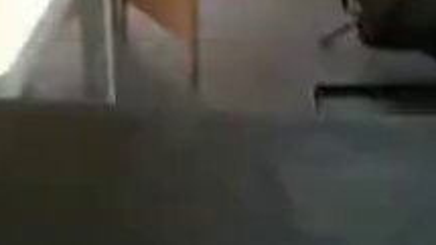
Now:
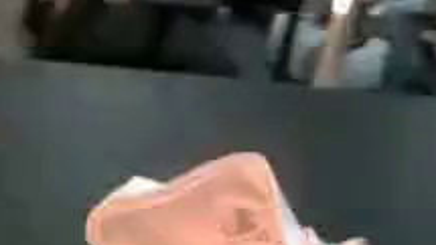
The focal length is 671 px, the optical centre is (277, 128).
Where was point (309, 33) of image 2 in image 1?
out of view
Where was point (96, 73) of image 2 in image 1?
out of view
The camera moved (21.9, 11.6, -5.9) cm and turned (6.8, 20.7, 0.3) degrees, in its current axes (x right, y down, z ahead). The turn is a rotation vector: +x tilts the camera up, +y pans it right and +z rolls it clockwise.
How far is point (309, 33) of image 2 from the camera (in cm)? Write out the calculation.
Same point in image 1: out of view, so can't triangulate
Estimated depth: about 300.6 cm
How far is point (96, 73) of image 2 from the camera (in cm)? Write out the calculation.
Same point in image 1: out of view, so can't triangulate
Estimated depth: about 60.4 cm
